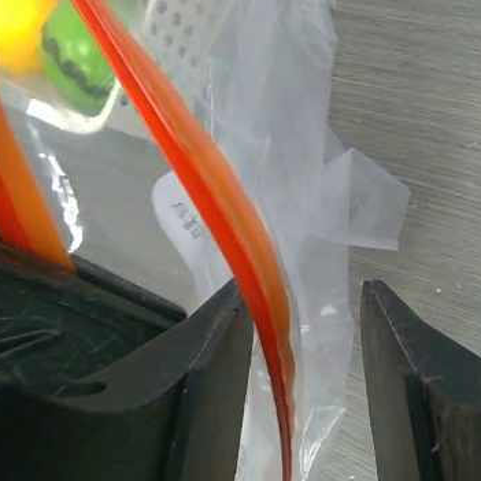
> If the gripper moved a little to the left in this view, would it get closer to the yellow toy fruit at (21, 6)?
yes
> Suppose a half-photo thumbnail must exclude the dark green fruit at (71, 58). Which half, right or left, should it show?
right
